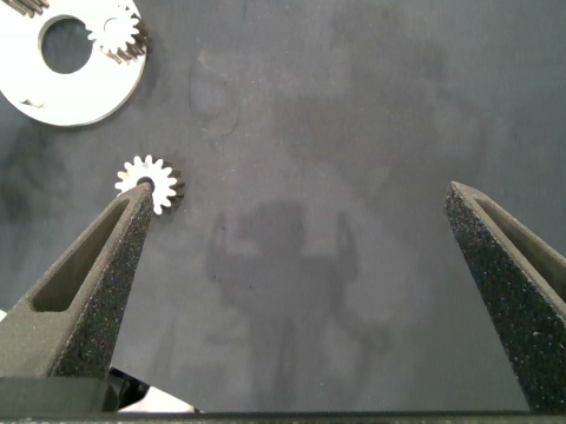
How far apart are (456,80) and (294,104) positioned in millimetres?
141

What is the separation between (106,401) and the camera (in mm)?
62

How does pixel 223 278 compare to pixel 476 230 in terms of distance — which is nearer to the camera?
pixel 476 230

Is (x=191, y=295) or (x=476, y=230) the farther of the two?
(x=191, y=295)

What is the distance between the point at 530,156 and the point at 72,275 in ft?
1.21

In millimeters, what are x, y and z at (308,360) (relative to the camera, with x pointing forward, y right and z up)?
(342, 22, -133)

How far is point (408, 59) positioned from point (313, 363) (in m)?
0.28

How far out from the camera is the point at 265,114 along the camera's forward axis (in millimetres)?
333

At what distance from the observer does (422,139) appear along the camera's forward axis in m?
0.34

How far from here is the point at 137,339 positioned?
0.34 m

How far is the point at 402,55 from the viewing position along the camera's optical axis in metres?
0.33

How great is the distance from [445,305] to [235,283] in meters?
0.19

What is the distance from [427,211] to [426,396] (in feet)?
0.54

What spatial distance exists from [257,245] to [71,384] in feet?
0.91

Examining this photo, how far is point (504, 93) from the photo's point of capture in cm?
33.6

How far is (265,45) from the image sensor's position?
0.33m

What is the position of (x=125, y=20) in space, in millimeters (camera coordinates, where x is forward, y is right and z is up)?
(293, -124, 150)

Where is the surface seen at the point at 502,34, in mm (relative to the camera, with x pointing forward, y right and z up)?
(335, 187, 152)

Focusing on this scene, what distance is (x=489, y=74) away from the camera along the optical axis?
0.34 meters

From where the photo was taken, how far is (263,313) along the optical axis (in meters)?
0.34

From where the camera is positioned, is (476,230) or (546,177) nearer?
(476,230)
